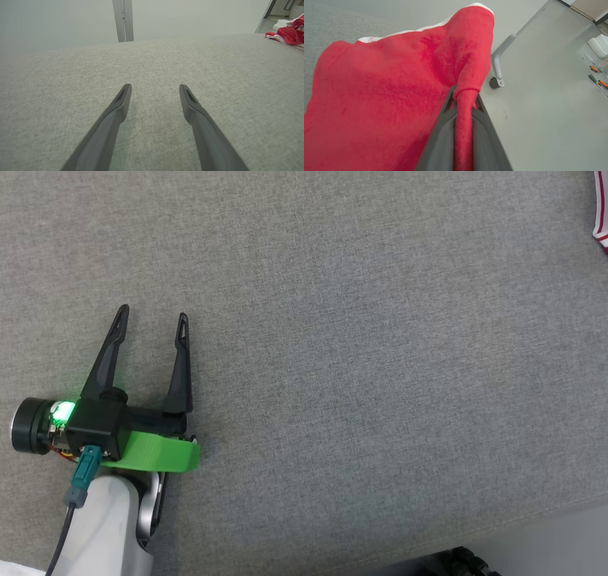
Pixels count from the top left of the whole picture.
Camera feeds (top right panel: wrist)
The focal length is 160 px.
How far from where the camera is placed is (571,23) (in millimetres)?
2409

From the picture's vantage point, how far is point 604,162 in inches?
40.45

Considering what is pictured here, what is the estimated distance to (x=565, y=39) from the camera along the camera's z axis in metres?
1.911

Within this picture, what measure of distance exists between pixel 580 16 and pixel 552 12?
1.235m

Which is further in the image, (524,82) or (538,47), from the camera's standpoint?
(538,47)

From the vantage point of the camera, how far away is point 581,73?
1581 millimetres

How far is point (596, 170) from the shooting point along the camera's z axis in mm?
955

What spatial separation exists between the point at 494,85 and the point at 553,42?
125.8 centimetres

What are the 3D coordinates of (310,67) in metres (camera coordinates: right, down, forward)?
(-0.179, -0.022, 0.187)

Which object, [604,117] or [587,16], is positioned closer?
[604,117]

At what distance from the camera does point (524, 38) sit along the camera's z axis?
1.452m

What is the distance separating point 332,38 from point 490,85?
0.807 meters

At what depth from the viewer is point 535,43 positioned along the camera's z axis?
1.493 meters

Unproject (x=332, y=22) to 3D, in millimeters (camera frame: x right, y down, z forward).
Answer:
(-193, -98, 236)

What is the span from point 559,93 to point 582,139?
343 mm

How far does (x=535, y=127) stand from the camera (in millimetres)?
923

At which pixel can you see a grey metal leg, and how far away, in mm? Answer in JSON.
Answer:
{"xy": [498, 64], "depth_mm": 894}

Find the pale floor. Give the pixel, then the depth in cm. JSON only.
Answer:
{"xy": [555, 128], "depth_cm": 98.8}

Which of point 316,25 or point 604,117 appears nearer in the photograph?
point 316,25
